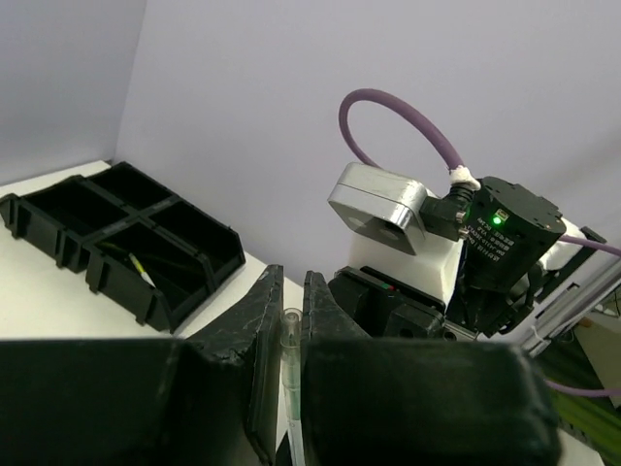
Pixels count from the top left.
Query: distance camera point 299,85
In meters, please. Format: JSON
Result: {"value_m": 0.72}
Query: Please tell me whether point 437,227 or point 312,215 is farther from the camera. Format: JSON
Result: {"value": "point 312,215"}
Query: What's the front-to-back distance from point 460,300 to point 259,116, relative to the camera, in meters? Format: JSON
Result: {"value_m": 0.51}
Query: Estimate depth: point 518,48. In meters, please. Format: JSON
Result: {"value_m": 0.59}
